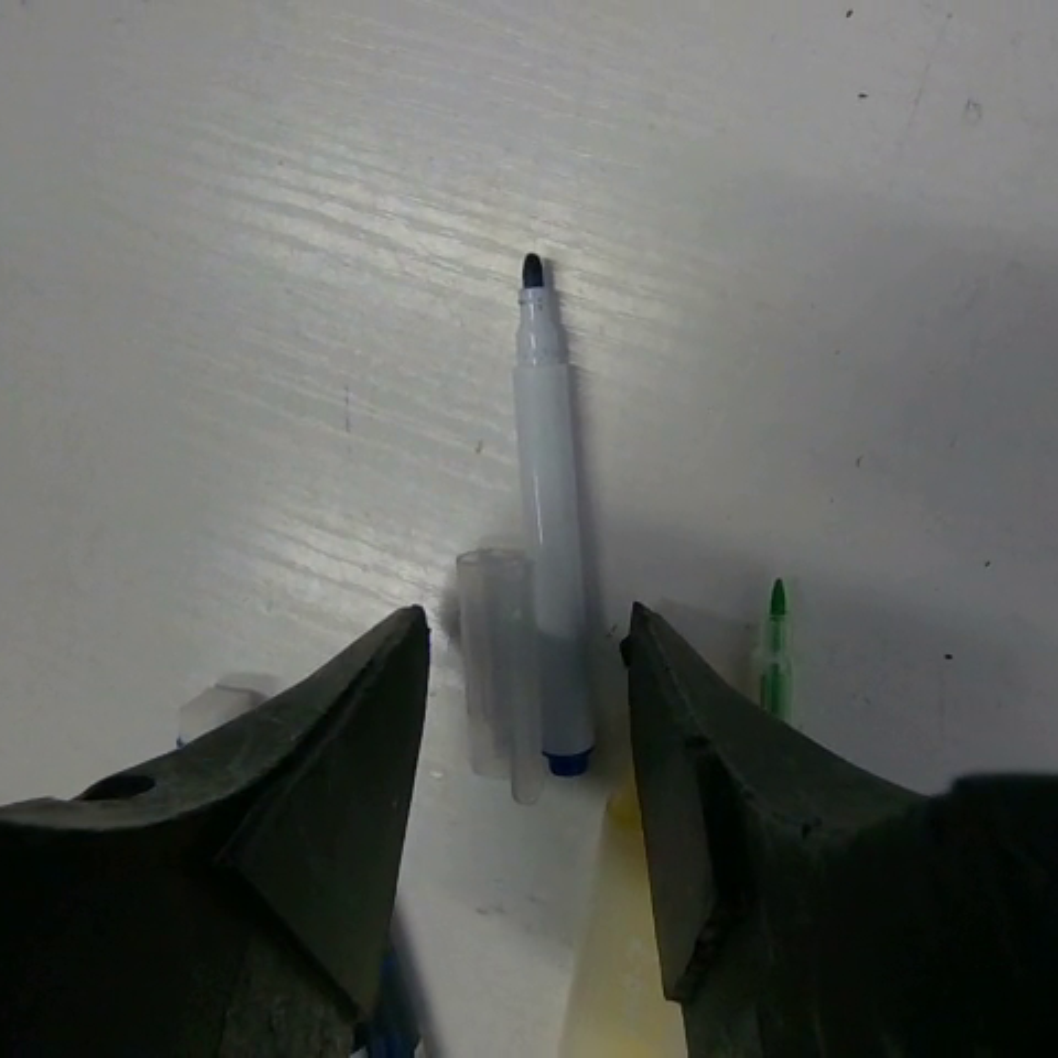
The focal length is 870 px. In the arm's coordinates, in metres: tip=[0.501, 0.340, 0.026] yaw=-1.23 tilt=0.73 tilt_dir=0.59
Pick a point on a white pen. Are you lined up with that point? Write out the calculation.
White pen: pixel (552, 508)
Where the gripper would land if lowered vertically: (529, 626)
Offset right in the image ≈ 0.005 m
Offset up in the image ≈ 0.022 m
Image right, in the arm's axes = (cos(yaw), sin(yaw)) = (cos(-1.23), sin(-1.23)) = (0.334, -0.942)
Image up, in the arm's axes = (-sin(yaw), cos(yaw)) = (0.942, 0.334)
Move = offset right · image right + offset up · image up = 0.005 · (0.334, -0.942) + 0.022 · (0.942, 0.334) = (0.022, 0.003) m
Target = tip + move = (0.501, 0.340) + (0.022, 0.003) = (0.523, 0.343) m
Length of the move = √(0.022² + 0.003²) = 0.022 m
Lined up (within 0.02 m)? 0.022 ≥ 0.02, so no
